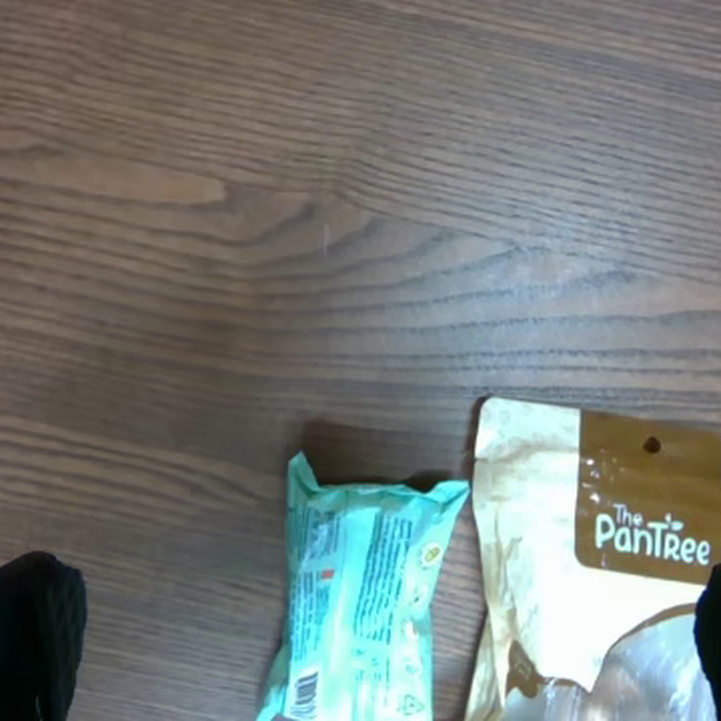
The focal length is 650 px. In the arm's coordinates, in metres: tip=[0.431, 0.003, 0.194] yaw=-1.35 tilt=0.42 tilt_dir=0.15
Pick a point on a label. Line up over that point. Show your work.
Label: pixel (651, 469)
Going straight down, the gripper lands at: (367, 420)
Offset right in the image ~ 0.123 m
Offset up in the image ~ -0.018 m
Image right, in the arm's axes = (cos(yaw), sin(yaw)) = (cos(-1.35), sin(-1.35)) = (0.219, -0.976)
Image up, in the arm's axes = (-sin(yaw), cos(yaw)) = (0.976, 0.219)
Move = offset right * image right + offset up * image up = 0.123 * (0.219, -0.976) + (-0.018) * (0.976, 0.219) = (0.009, -0.124) m
Goal = tip + move = (0.431, 0.003) + (0.009, -0.124) = (0.440, -0.121) m
Distance to move = sqrt(0.009**2 + (-0.124)**2) = 0.124 m
Already lined up (within 0.02 m)? 0.124 >= 0.02, so no
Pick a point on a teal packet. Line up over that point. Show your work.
Teal packet: pixel (367, 531)
Going straight down, the gripper lands at: (367, 420)
Offset right in the image ~ 0.000 m
Offset up in the image ~ -0.042 m
Image right, in the arm's axes = (cos(yaw), sin(yaw)) = (cos(-1.35), sin(-1.35)) = (0.219, -0.976)
Image up, in the arm's axes = (-sin(yaw), cos(yaw)) = (0.976, 0.219)
Move = offset right * image right + offset up * image up = 0.000 * (0.219, -0.976) + (-0.042) * (0.976, 0.219) = (-0.041, -0.009) m
Goal = tip + move = (0.431, 0.003) + (-0.041, -0.009) = (0.390, -0.006) m
Distance to move = sqrt((-0.041)**2 + (-0.009)**2) = 0.042 m
Already lined up (within 0.02 m)? 0.042 >= 0.02, so no
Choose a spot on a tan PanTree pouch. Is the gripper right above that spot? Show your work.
Tan PanTree pouch: pixel (619, 501)
Going straight down, the gripper lands at: (367, 420)
Offset right in the image ~ 0.106 m
Offset up in the image ~ -0.030 m
Image right, in the arm's axes = (cos(yaw), sin(yaw)) = (cos(-1.35), sin(-1.35)) = (0.219, -0.976)
Image up, in the arm's axes = (-sin(yaw), cos(yaw)) = (0.976, 0.219)
Move = offset right * image right + offset up * image up = 0.106 * (0.219, -0.976) + (-0.030) * (0.976, 0.219) = (-0.006, -0.110) m
Goal = tip + move = (0.431, 0.003) + (-0.006, -0.110) = (0.425, -0.107) m
Distance to move = sqrt((-0.006)**2 + (-0.110)**2) = 0.110 m
Lined up (within 0.02 m)? 0.110 >= 0.02, so no
